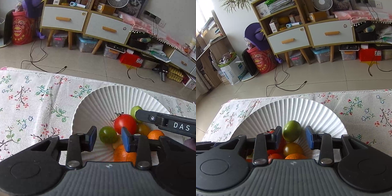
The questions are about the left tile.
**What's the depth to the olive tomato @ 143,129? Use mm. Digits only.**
200

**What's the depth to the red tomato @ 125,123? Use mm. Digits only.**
187

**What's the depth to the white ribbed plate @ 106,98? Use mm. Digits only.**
216

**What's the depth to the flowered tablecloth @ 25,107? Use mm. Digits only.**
175

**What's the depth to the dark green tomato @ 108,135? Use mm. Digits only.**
164

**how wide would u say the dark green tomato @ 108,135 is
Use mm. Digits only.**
26

